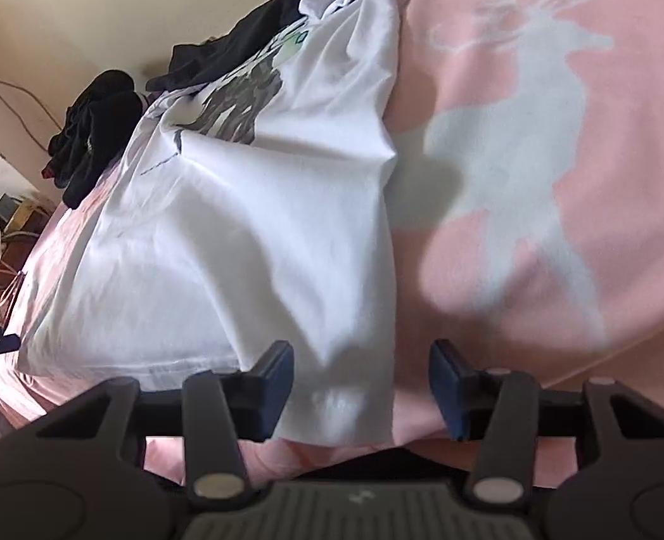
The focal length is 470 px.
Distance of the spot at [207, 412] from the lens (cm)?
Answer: I'd say 7.9 cm.
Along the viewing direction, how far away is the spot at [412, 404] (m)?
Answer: The camera is 0.137 m from the spot at [412, 404].
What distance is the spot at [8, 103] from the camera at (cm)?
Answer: I'd say 92.1 cm.
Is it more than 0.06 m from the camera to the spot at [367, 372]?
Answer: Yes
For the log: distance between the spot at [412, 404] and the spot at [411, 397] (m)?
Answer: ~0.002 m
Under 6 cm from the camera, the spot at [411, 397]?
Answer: No
